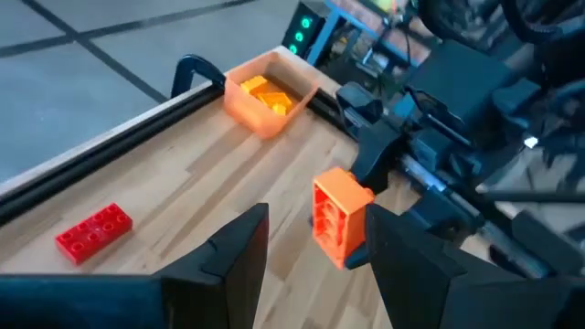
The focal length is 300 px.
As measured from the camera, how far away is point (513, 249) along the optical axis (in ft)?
0.58

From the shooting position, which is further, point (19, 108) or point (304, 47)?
point (304, 47)

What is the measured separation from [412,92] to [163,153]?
13.89 inches

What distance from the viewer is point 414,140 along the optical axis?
20.7 centimetres

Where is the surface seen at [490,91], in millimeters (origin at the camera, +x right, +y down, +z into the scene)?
(105, -40, 157)

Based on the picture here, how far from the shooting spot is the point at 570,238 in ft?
0.51

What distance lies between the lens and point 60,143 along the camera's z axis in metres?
1.27

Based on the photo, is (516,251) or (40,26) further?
(40,26)

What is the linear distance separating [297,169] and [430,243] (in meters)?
0.44

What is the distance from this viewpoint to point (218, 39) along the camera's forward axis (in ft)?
7.78

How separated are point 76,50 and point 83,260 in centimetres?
187.7

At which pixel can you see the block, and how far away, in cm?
[340,217], 17.8 cm

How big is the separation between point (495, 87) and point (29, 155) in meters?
1.56

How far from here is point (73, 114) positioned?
1.39 meters

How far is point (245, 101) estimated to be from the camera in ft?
1.66

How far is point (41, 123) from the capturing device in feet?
4.25

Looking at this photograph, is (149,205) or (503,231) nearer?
(503,231)

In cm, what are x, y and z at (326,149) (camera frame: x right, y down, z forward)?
(6.4, -3.5, 58.6)
